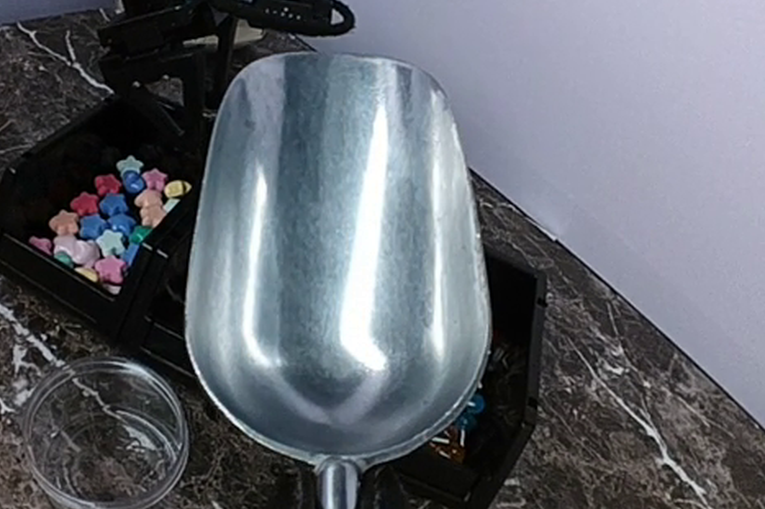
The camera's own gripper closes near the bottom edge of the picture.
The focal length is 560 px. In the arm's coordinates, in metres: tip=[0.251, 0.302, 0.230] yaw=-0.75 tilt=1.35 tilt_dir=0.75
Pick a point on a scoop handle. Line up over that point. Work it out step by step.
Scoop handle: pixel (336, 473)
Spot straight below the gripper: (335, 489)
Offset right in the picture: about -0.004 m
Offset up in the picture: about -0.003 m
Picture right, in the arm's axes = (cos(yaw), sin(yaw)) = (cos(-0.75), sin(-0.75)) = (0.732, -0.682)
Picture up, in the arm's axes = (-sin(yaw), cos(yaw)) = (0.682, 0.732)
Move = offset right * picture right + offset up * picture up = -0.004 * (0.732, -0.682) + (-0.003) * (0.682, 0.732) = (-0.005, 0.001) m
Target = tip + move = (0.251, 0.302) + (-0.005, 0.001) = (0.246, 0.303) m
Distance to move = sqrt((-0.005)^2 + 0.001^2) = 0.005 m
Lined up already (within 0.02 m)? 0.005 < 0.02, so yes
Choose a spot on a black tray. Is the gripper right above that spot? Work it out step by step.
Black tray: pixel (140, 318)
Spot straight below the gripper: (335, 489)
Offset right in the picture: about -0.065 m
Offset up in the picture: about 0.159 m
Picture right, in the arm's axes = (cos(yaw), sin(yaw)) = (cos(-0.75), sin(-0.75)) = (0.732, -0.682)
Picture up, in the arm's axes = (-sin(yaw), cos(yaw)) = (0.682, 0.732)
Move = offset right * picture right + offset up * picture up = -0.065 * (0.732, -0.682) + 0.159 * (0.682, 0.732) = (0.061, 0.161) m
Target = tip + move = (0.251, 0.302) + (0.061, 0.161) = (0.312, 0.463) m
Distance to move = sqrt(0.061^2 + 0.161^2) = 0.172 m
Lined up (within 0.02 m)? 0.172 >= 0.02, so no
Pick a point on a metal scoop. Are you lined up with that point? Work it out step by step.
Metal scoop: pixel (339, 308)
Spot straight below the gripper: (335, 489)
Offset right in the picture: about -0.001 m
Offset up in the picture: about 0.042 m
Picture right, in the arm's axes = (cos(yaw), sin(yaw)) = (cos(-0.75), sin(-0.75)) = (0.732, -0.682)
Picture up, in the arm's axes = (-sin(yaw), cos(yaw)) = (0.682, 0.732)
Move = offset right * picture right + offset up * picture up = -0.001 * (0.732, -0.682) + 0.042 * (0.682, 0.732) = (0.028, 0.031) m
Target = tip + move = (0.251, 0.302) + (0.028, 0.031) = (0.279, 0.333) m
Distance to move = sqrt(0.028^2 + 0.031^2) = 0.042 m
Lined up (within 0.02 m)? 0.042 >= 0.02, so no
